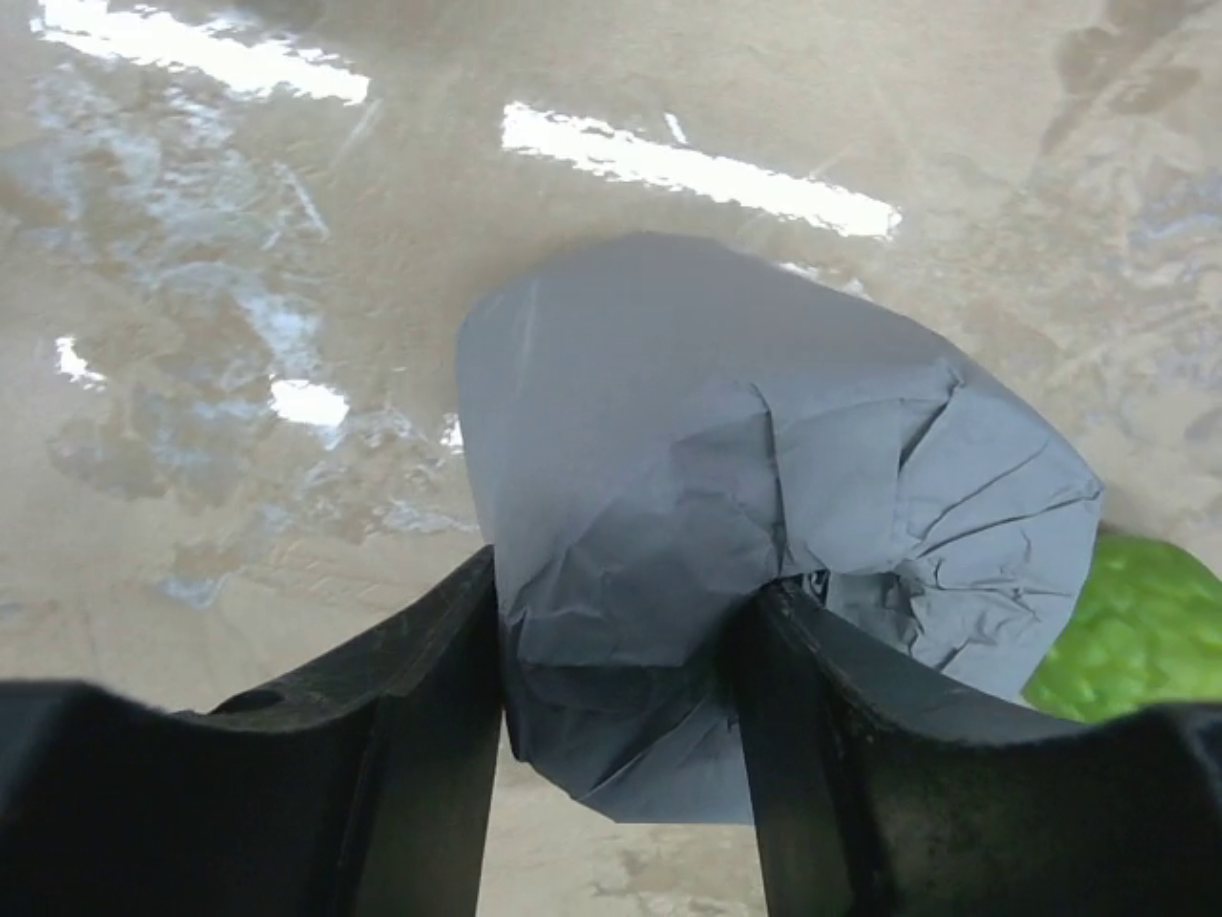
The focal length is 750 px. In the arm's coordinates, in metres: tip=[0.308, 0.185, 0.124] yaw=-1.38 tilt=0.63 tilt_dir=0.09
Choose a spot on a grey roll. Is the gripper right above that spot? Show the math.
Grey roll: pixel (764, 440)
Spot straight below the gripper: (619, 560)
Error right in the picture ≈ 0.022 m
Error up in the picture ≈ 0.029 m
Picture right, in the arm's axes = (cos(yaw), sin(yaw)) = (cos(-1.38), sin(-1.38)) = (0.190, -0.982)
Picture up, in the arm's axes = (-sin(yaw), cos(yaw)) = (0.982, 0.190)
Move = error right * picture right + error up * picture up = 0.022 * (0.190, -0.982) + 0.029 * (0.982, 0.190) = (0.033, -0.016) m
New position = tip + move = (0.308, 0.185) + (0.033, -0.016) = (0.341, 0.169) m
Distance to move = sqrt(0.033^2 + (-0.016)^2) = 0.037 m
Lined up (within 0.02 m)? 0.037 >= 0.02, so no
